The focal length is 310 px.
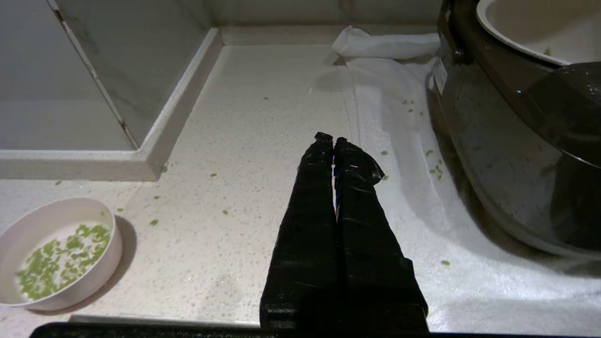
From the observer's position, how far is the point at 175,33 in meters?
0.499

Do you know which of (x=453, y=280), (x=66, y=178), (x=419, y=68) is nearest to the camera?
(x=453, y=280)

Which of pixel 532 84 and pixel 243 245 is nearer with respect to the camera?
pixel 532 84

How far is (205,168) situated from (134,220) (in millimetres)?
110

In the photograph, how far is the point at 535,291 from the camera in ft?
0.967

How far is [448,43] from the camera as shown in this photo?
1.155 feet

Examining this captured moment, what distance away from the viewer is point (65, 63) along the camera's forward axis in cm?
30.7

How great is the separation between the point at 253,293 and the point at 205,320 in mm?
51

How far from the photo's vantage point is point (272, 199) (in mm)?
387

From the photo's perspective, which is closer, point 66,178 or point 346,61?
point 66,178

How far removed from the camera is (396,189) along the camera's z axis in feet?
1.269

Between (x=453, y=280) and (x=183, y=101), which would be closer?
(x=453, y=280)

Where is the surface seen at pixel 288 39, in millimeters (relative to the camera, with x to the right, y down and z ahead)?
(-27, -294, 670)

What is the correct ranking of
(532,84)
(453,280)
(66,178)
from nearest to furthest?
(532,84)
(453,280)
(66,178)

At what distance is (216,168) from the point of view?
1.395 ft

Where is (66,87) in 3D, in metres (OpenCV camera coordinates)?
(-0.253, -0.092, 0.327)

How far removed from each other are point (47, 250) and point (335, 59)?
547 mm

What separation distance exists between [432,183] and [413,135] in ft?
0.302

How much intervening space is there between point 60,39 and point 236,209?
0.245 metres

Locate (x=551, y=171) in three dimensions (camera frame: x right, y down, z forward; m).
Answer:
(0.195, -0.001, 0.237)

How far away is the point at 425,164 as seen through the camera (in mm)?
413

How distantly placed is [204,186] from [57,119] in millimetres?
186

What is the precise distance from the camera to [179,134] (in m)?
0.475
